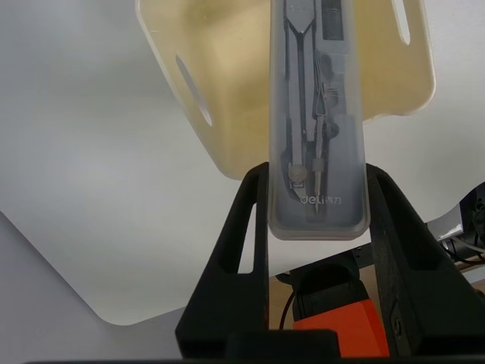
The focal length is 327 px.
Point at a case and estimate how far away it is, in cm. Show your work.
Pixel: (315, 101)
Opposite edges: (270, 119), (362, 119)
Size in the image = 362 − 270 = 92 px
True size ≈ 3.3 cm
Distance = focal length × true size / size in the image = 327 × 3.3 / 92 = 11.7 cm
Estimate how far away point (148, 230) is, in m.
0.34
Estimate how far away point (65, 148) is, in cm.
29.5
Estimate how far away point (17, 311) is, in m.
0.31
